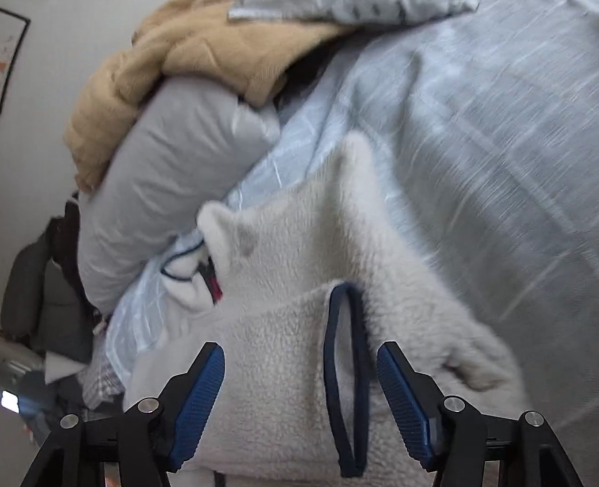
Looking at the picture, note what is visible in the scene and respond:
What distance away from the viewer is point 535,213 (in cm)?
11.5

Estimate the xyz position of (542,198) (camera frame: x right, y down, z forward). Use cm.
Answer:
(12.6, -2.7, 11.2)

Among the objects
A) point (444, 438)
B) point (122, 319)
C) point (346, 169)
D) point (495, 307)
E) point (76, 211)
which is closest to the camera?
point (444, 438)

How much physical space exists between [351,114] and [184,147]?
25.1cm

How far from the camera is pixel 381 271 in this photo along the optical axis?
159 mm

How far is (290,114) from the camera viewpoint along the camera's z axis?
43.9 cm

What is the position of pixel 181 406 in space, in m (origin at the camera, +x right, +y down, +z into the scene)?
(-0.036, 0.048, 0.073)

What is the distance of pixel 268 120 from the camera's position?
15.47 inches

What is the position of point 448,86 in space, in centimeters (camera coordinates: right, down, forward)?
(12.9, -14.0, 20.5)

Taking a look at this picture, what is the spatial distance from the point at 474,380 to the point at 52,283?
56.63 inches

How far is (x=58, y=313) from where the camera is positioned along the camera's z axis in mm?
935

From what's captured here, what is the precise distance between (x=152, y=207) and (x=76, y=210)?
0.836 m

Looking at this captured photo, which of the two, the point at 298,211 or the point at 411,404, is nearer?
the point at 411,404

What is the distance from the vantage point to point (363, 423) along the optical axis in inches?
5.42

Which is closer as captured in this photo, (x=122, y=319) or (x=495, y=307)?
(x=495, y=307)

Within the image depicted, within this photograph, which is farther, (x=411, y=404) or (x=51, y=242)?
(x=51, y=242)

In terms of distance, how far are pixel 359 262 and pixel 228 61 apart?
1.110 ft

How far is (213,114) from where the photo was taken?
0.379 metres

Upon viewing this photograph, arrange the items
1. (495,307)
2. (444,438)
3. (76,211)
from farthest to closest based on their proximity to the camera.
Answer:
1. (76,211)
2. (495,307)
3. (444,438)

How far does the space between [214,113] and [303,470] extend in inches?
16.67

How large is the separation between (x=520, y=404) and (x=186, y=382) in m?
0.144

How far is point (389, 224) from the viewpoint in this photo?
177 mm

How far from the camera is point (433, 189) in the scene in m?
0.190
